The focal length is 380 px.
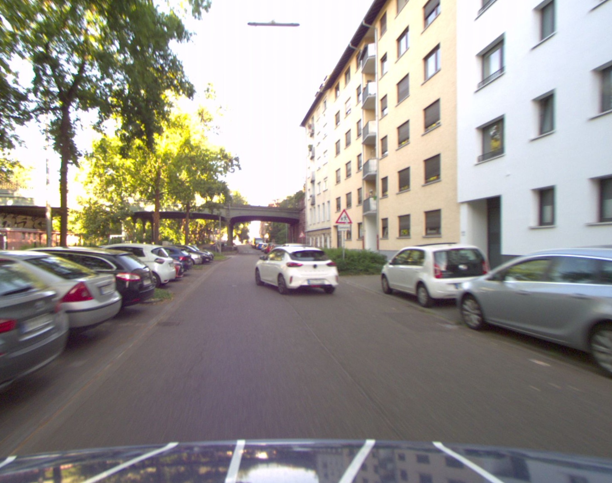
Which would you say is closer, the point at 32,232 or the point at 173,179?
the point at 173,179

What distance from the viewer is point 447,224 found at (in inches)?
769

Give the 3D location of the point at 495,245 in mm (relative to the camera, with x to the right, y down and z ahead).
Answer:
(7880, 181, 18030)

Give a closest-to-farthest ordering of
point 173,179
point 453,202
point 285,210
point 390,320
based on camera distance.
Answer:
1. point 390,320
2. point 453,202
3. point 173,179
4. point 285,210

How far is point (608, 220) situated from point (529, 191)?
8.41ft

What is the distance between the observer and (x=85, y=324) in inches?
190

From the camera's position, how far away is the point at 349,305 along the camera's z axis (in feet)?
34.9

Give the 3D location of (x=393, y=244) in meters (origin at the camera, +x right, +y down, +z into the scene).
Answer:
(5.26, 0.20, 25.41)

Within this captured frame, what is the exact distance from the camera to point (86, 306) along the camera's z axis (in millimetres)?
5020

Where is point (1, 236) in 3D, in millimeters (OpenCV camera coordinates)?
(-26938, -512, 29714)

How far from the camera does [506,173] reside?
1538 centimetres

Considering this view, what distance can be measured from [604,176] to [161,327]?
12.0 m

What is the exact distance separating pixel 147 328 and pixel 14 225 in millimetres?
37973

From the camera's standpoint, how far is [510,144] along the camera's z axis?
15.2 metres

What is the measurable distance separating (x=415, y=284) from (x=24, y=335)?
8642 millimetres

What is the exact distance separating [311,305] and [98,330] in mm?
6076

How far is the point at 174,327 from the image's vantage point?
7527 millimetres

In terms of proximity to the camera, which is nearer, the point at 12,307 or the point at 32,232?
the point at 12,307

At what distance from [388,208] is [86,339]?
907 inches

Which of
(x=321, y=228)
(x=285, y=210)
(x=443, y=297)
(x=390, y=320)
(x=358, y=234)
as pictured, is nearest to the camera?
(x=390, y=320)

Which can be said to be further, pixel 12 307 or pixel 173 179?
pixel 173 179

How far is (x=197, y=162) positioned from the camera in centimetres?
2127

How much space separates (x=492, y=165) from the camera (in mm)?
16141
